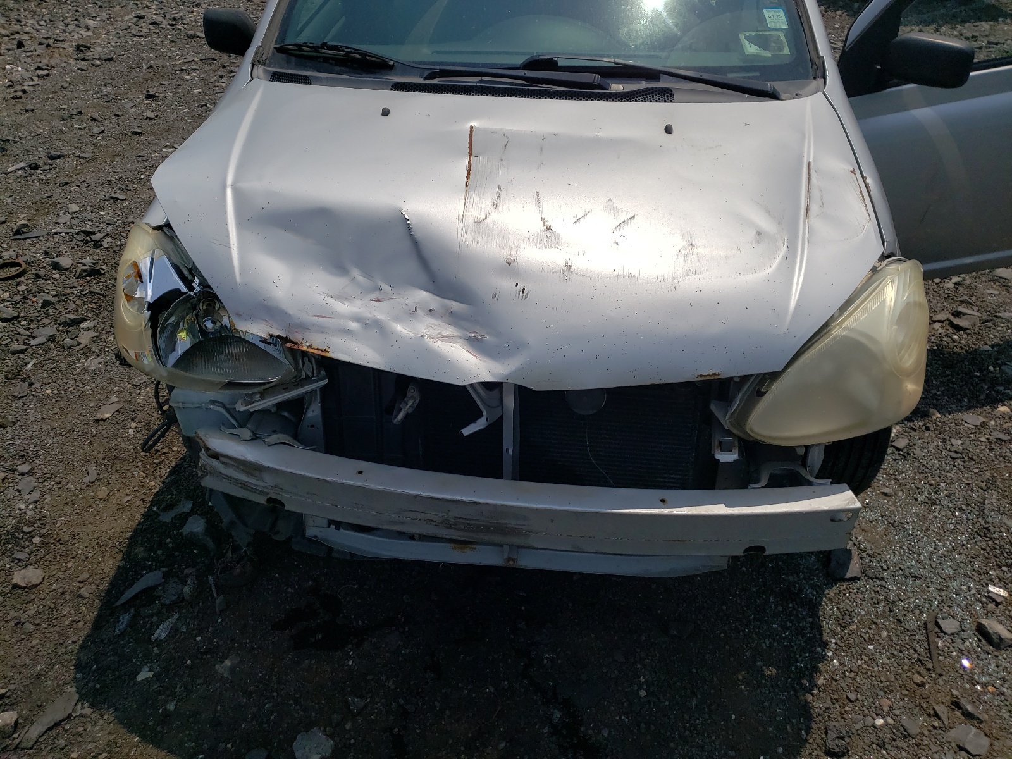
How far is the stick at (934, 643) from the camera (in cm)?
170.8
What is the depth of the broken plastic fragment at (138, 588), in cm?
182.3
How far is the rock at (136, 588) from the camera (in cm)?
182.3
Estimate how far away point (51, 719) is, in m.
1.517
